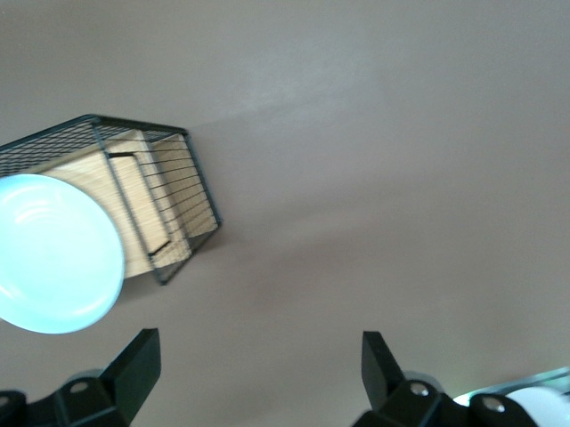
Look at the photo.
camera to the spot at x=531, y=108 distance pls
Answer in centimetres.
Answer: About 49.8 centimetres
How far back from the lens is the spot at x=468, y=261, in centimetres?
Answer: About 55.0 centimetres
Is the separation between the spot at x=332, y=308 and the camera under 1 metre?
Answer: Yes
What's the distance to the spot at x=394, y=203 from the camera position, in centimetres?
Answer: About 53.4 centimetres
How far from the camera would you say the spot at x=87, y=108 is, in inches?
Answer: About 20.4 inches
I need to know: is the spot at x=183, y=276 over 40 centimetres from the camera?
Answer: Yes
